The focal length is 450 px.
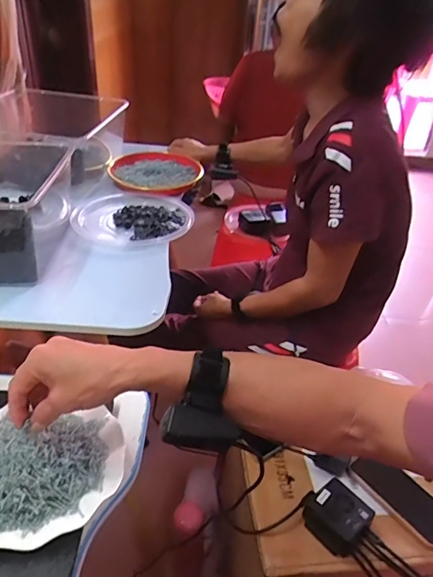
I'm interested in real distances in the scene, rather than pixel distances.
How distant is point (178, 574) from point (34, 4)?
2.188m

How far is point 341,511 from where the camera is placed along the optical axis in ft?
2.174

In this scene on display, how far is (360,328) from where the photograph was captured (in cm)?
90.7

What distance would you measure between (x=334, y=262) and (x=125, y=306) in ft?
1.174

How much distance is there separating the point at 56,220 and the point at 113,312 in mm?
301

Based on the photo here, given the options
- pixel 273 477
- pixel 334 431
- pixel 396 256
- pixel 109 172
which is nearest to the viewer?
pixel 334 431

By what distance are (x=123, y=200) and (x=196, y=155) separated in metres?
0.322

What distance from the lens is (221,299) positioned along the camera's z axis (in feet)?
3.215

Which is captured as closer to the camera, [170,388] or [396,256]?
[170,388]

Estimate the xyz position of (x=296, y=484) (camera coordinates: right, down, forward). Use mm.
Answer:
(132, 321, 742)

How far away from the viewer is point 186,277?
3.851 feet

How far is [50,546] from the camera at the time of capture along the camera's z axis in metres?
0.437

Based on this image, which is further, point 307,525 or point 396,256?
point 396,256

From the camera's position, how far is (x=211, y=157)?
1260mm

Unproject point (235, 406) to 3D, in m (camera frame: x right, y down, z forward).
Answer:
(0.019, 0.114, 0.437)

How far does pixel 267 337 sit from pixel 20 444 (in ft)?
1.776

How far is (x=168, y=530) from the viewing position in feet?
3.269

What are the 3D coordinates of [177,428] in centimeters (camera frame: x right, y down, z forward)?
(-3.5, 12.5, 40.5)

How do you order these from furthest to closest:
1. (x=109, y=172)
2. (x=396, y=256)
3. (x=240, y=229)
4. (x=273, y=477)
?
(x=240, y=229) → (x=109, y=172) → (x=396, y=256) → (x=273, y=477)

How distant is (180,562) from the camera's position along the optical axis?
972 mm

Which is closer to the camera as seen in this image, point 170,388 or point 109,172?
point 170,388

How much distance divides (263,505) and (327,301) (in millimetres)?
366

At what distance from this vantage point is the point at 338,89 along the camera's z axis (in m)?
0.762
